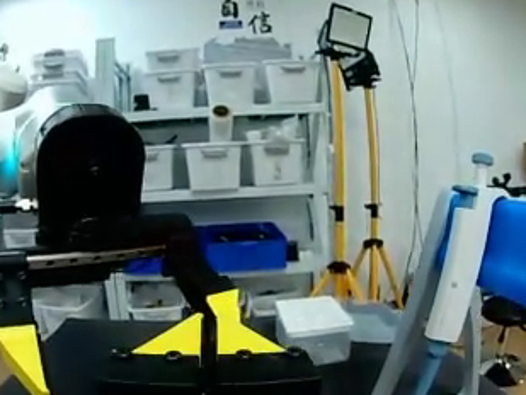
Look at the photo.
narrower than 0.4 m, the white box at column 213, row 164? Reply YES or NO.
YES
